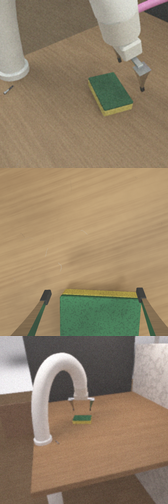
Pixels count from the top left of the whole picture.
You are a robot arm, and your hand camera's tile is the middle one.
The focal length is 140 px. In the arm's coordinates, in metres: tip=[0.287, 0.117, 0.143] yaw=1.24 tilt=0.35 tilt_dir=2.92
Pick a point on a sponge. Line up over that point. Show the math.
Sponge: at (99, 313)
Where the gripper would land: (96, 277)
Error right in the image: about 0.004 m
Error up in the image: about -0.043 m
Image right, in the arm's axes = (cos(yaw), sin(yaw)) = (cos(1.24), sin(1.24)) = (0.325, 0.946)
Image up, in the arm's axes = (-sin(yaw), cos(yaw)) = (-0.946, 0.325)
Move = error right * image right + error up * image up = 0.004 * (0.325, 0.946) + (-0.043) * (-0.946, 0.325) = (0.042, -0.010) m
Target = tip + move = (0.287, 0.117) + (0.042, -0.010) = (0.329, 0.107) m
Length of the move = sqrt(0.042^2 + (-0.010)^2) = 0.043 m
Lined up before moving (within 0.02 m)? 0.043 >= 0.02, so no
